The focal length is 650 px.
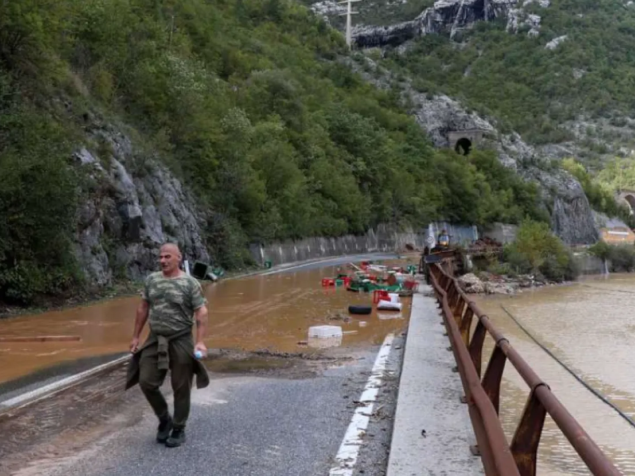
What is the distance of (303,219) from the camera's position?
155ft

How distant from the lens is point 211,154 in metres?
36.3

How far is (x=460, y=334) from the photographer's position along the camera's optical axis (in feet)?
29.4

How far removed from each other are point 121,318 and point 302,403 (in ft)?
29.7

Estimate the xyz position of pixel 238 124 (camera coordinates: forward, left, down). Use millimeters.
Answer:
(39148, 4755, -6888)

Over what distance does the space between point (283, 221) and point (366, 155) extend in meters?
33.1

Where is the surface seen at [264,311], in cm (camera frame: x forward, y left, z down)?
(1734, 143, 196)

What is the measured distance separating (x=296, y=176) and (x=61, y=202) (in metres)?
32.2

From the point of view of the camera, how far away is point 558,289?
4012 centimetres

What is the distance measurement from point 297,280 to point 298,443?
905 inches

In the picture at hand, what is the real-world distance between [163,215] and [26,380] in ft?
63.7

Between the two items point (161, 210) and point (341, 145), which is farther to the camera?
point (341, 145)

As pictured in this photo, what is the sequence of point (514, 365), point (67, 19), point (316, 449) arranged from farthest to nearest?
point (67, 19) > point (316, 449) > point (514, 365)

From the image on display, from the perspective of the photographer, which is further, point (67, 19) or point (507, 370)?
point (67, 19)

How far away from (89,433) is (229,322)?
8.96m

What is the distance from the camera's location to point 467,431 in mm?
5913

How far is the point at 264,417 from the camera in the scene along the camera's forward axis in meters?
6.68

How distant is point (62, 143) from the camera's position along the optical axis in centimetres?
1818

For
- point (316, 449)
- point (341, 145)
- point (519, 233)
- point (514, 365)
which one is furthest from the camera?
point (341, 145)

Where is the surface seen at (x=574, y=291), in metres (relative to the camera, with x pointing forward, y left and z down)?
(39.22, -15.44, 3.22)

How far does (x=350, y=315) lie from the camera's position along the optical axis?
16.4 meters

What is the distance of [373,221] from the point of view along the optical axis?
228 feet
